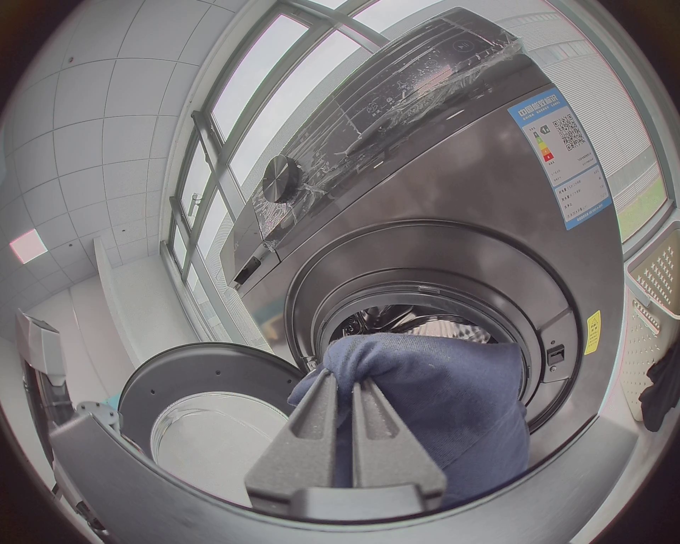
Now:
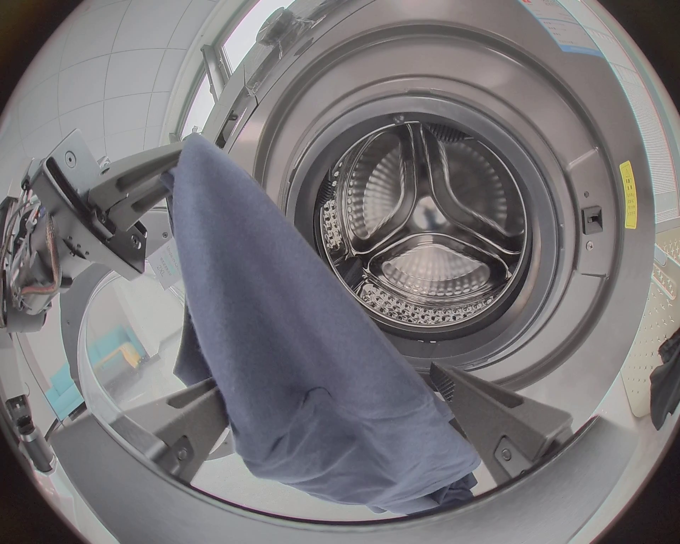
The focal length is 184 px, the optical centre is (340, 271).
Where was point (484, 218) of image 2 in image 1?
hidden
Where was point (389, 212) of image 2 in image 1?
hidden
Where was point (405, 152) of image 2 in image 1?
hidden
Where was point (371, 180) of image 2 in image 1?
hidden
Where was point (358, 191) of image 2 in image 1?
hidden
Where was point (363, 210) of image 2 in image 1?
hidden
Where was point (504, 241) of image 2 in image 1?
hidden
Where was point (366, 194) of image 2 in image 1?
hidden
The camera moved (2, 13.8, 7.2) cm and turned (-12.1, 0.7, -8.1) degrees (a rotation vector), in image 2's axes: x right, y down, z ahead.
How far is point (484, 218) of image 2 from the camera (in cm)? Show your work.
Same point in image 1: hidden, so can't triangulate
Depth ≈ 33.0 cm
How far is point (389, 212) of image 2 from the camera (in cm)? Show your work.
Same point in image 1: hidden, so can't triangulate
Depth ≈ 45.1 cm
